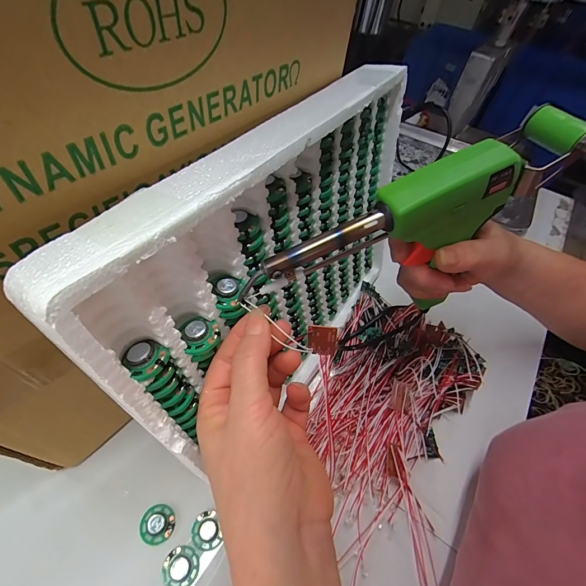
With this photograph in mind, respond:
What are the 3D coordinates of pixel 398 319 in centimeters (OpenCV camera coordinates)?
(12.8, 3.3, 39.2)

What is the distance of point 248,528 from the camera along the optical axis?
5.38 inches

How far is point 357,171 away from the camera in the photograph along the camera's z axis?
310 mm

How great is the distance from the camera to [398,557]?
0.266m

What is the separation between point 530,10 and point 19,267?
2.858 ft

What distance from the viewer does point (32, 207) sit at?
0.138m

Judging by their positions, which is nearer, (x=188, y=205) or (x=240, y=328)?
(x=188, y=205)

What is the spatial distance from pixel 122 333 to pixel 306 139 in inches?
6.34

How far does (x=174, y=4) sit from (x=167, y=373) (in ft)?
0.593

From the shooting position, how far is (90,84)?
13.0cm

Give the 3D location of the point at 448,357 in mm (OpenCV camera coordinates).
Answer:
(166, 69, 344)

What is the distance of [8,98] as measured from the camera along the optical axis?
11.3 centimetres

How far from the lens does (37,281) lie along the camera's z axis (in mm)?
114

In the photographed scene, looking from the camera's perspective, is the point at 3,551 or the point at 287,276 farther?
the point at 3,551

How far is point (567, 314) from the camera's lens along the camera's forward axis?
1.021 feet

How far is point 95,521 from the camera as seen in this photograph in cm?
26.6

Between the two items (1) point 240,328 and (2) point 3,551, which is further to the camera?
(2) point 3,551

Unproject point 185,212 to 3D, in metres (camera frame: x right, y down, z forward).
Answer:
(-0.050, -0.037, 0.144)

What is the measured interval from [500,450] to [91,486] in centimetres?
35.6

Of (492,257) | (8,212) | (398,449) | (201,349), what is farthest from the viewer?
(398,449)

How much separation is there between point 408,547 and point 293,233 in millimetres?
287

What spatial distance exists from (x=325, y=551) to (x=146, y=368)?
0.423ft

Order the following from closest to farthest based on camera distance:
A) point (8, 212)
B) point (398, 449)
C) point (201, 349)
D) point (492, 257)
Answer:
point (8, 212) → point (201, 349) → point (492, 257) → point (398, 449)
